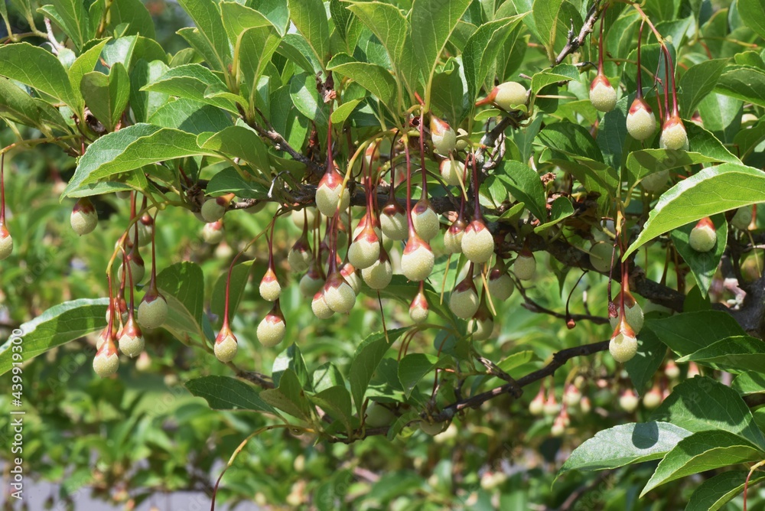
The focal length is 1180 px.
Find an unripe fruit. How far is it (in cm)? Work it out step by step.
Position in the image: (506, 96)
Opposite edges: (476, 102), (528, 92)
Size in the image = sqrt((528 - 476)**2 + (102 - 92)**2) = 53 px
Actual size ~ 1.7 cm
Distance = focal length * actual size / size in the image = 1180 * 1.7 / 53 = 37.8 cm
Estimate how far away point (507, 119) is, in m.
0.39
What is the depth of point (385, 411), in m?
0.46
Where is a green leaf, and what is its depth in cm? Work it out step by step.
Position in the image: (624, 447)
Opposite edges: (558, 471), (688, 431)
Size in the image = sqrt((688 - 558)**2 + (471 - 431)**2) = 136 px
Actual size ~ 4.5 cm
Distance = focal length * actual size / size in the image = 1180 * 4.5 / 136 = 39.0 cm
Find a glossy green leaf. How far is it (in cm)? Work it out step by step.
Position in the image: (131, 151)
Opposite edges: (63, 191), (195, 136)
Size in the image = sqrt((195 - 63)**2 + (191 - 136)**2) = 143 px
Actual size ~ 4.4 cm
Distance = focal length * actual size / size in the image = 1180 * 4.4 / 143 = 36.3 cm
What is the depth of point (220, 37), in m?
0.38
